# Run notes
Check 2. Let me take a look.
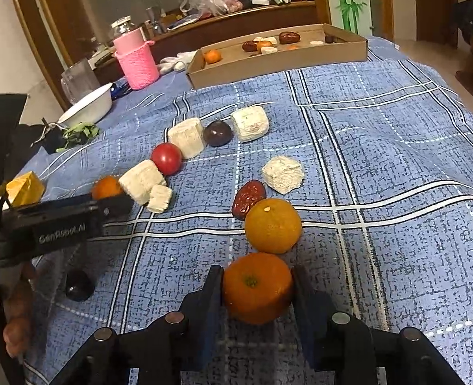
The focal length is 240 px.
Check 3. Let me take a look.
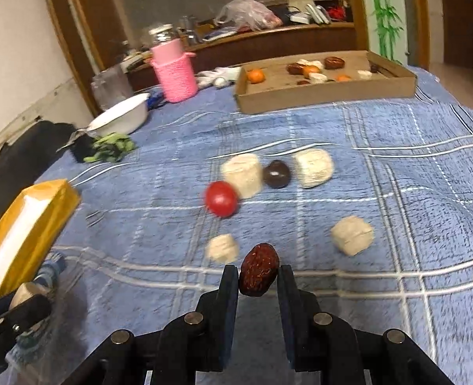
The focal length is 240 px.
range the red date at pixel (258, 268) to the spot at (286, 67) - 46.8 centimeters
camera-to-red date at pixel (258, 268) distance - 11.5 centimeters
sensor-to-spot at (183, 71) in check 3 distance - 48.1 centimeters
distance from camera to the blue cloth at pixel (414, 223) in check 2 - 11.6 centimeters
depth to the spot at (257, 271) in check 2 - 10.3 centimeters
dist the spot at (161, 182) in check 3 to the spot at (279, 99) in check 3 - 20.2 centimeters
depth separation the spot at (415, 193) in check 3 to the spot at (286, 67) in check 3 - 30.3 centimeters
